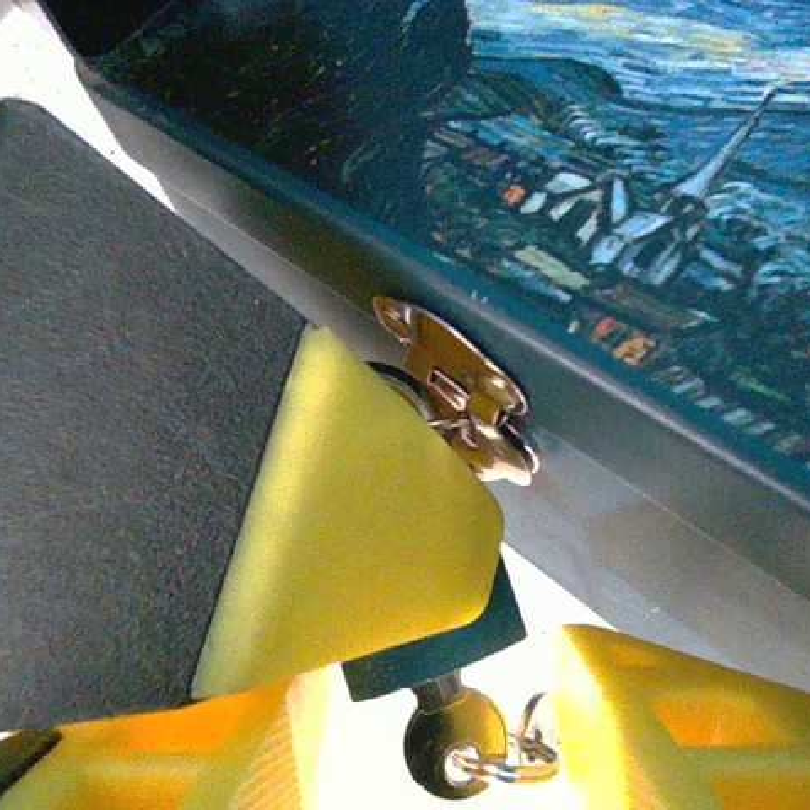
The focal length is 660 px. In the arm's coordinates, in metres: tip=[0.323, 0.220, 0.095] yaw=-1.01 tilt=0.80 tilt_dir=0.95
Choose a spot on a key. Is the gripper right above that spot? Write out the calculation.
Key: pixel (454, 718)
Going straight down, the gripper lands at: (439, 657)
Error right in the picture ≈ 0.003 m
Error up in the picture ≈ -0.009 m
Picture right, in the arm's axes = (cos(yaw), sin(yaw)) = (cos(-1.01), sin(-1.01)) = (0.532, -0.847)
Picture up, in the arm's axes = (-sin(yaw), cos(yaw)) = (0.847, 0.532)
Move = error right × picture right + error up × picture up = 0.003 × (0.532, -0.847) + (-0.009) × (0.847, 0.532) = (-0.006, -0.007) m
Target = tip + move = (0.323, 0.220) + (-0.006, -0.007) = (0.317, 0.213) m
Length of the move = √((-0.006)² + (-0.007)²) = 0.009 m
Lined up (within 0.02 m)? 0.009 < 0.02, so yes
